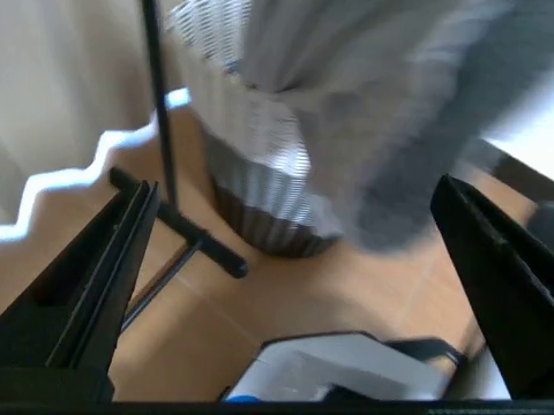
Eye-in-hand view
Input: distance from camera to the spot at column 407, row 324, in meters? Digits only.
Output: 0.853
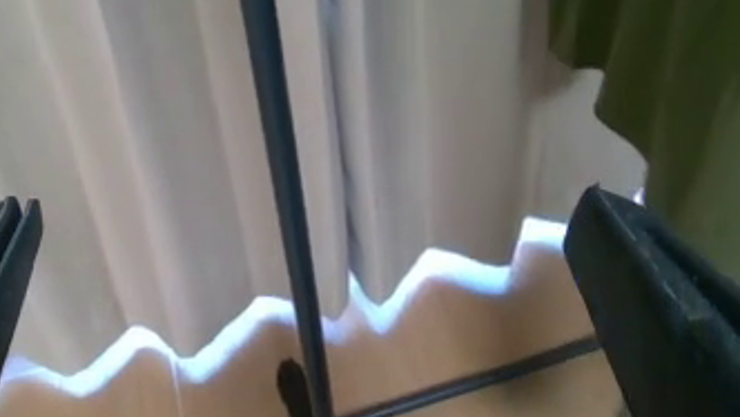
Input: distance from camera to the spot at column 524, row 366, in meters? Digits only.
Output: 0.993
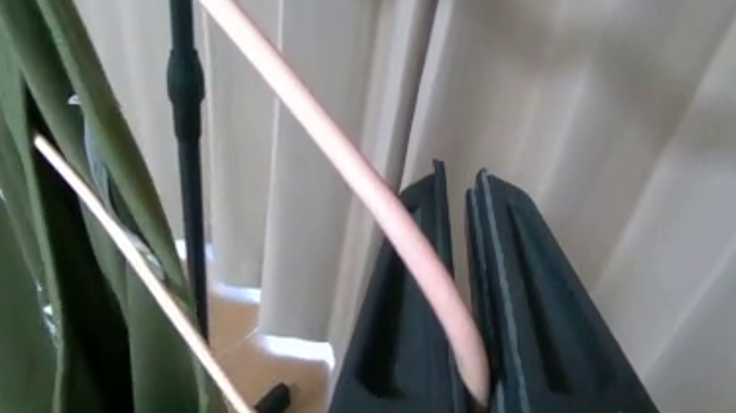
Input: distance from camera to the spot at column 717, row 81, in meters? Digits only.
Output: 0.507
